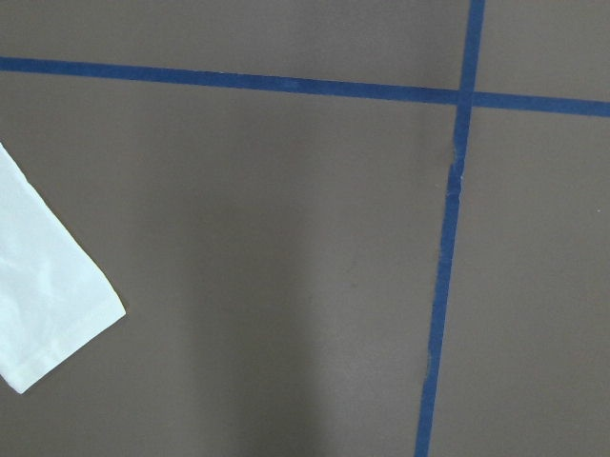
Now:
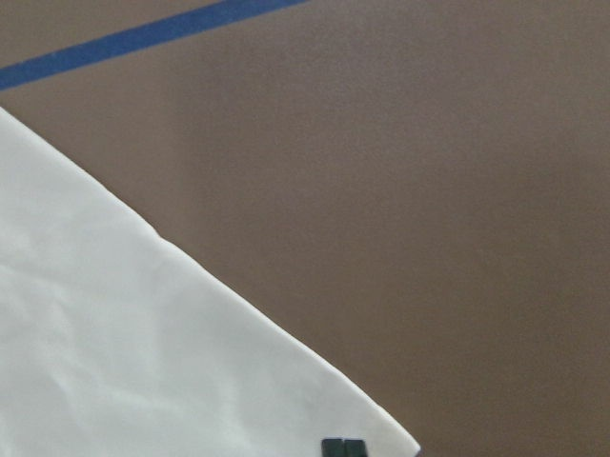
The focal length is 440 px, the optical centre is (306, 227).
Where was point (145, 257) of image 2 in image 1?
[18, 188]
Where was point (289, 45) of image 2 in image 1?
[118, 99]
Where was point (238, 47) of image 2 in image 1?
[92, 90]
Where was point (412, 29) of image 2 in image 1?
[181, 114]
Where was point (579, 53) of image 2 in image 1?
[253, 155]
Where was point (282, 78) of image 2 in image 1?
[111, 116]
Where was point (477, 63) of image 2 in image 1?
[206, 143]
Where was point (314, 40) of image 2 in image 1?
[132, 101]
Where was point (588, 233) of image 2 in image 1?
[231, 240]
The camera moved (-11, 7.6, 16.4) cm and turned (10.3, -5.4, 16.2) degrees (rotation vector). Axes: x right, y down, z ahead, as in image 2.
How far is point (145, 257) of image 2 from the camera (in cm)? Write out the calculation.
In image 1: (18, 188)
Lens distortion: small
Corrected for the turn = (18, 188) rotated by (-10.3, 5.4, -16.2) degrees = (81, 340)
Shift in y = 340 − 257 = 83 px
Pixels from centre = 340 − 227 = 113 px
Depth = (focal length × move down − pixels from centre × move ahead) / shift = (440 × 7.6 − 113 × 16.4) / 83 = (3344 − 1853.2) / 83 = 1490.8 / 83 = 18.0 cm
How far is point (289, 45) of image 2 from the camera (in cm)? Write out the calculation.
In image 1: (118, 99)
Lens distortion: small
Corrected for the turn = (118, 99) rotated by (-10.3, 5.4, -16.2) degrees = (153, 231)
Shift in y = 231 − 45 = 186 px
Pixels from centre = 231 − 227 = 4 px
Depth = (focal length × move down − pixels from centre × move ahead) / shift = (440 × 7.6 − 4 × 16.4) / 186 = (3344 − 65.6) / 186 = 3278.4 / 186 = 17.6 cm
